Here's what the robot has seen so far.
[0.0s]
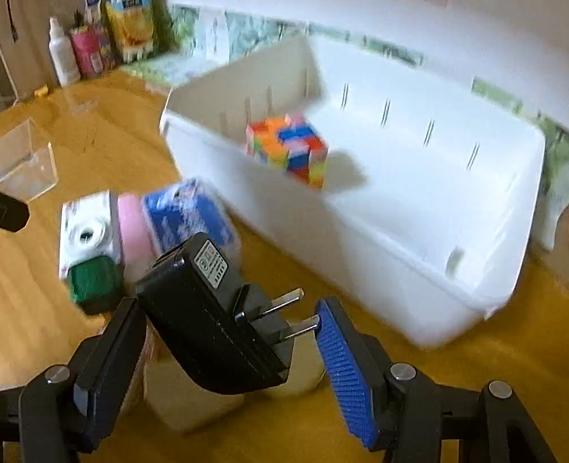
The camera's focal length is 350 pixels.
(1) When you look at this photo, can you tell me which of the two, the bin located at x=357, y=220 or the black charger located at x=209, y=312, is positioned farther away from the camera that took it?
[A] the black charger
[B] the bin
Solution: [B]
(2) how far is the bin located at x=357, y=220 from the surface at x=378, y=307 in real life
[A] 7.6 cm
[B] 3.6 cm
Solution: [A]
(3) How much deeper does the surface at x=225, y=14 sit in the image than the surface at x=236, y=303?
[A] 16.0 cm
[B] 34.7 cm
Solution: [B]
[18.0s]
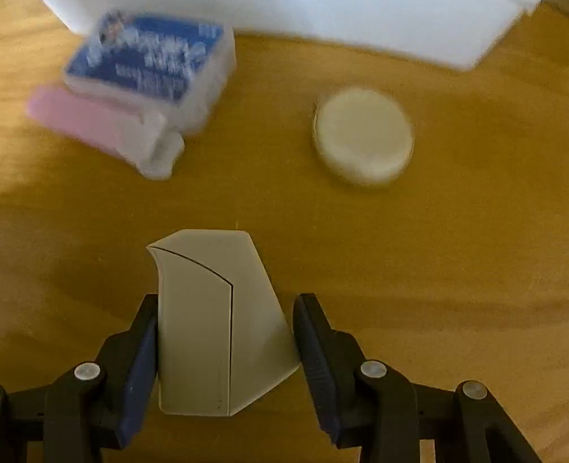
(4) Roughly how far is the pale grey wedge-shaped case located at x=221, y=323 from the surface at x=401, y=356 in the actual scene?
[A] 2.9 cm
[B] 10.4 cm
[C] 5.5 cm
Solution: [B]
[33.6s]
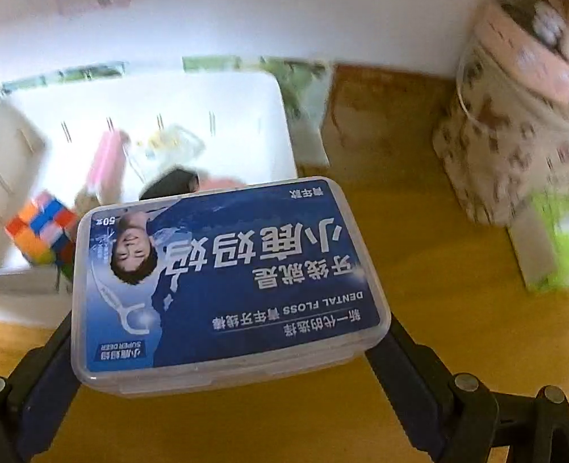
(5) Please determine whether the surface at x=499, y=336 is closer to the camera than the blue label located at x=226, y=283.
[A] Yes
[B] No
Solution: [B]
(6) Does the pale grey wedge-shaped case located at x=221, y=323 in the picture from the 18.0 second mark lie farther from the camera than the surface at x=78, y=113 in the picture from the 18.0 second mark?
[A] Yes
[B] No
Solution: [B]
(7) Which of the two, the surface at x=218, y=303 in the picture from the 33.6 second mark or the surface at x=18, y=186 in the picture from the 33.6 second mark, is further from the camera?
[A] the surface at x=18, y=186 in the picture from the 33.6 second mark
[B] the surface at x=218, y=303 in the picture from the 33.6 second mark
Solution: [A]
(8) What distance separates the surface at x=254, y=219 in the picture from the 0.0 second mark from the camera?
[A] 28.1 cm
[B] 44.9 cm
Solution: [A]
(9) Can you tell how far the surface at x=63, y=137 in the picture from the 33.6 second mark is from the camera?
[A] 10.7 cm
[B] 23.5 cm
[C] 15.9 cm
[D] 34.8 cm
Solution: [D]
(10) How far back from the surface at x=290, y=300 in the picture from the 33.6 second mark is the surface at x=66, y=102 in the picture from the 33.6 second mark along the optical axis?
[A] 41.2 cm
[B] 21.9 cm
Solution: [B]
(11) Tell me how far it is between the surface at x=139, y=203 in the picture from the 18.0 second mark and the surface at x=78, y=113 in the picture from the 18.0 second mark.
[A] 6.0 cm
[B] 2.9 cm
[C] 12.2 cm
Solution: [A]
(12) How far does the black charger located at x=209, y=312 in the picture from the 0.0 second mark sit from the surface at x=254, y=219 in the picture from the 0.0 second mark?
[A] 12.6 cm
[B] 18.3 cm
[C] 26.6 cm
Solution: [B]
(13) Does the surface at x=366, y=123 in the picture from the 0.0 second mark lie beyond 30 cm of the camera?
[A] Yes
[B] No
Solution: [A]
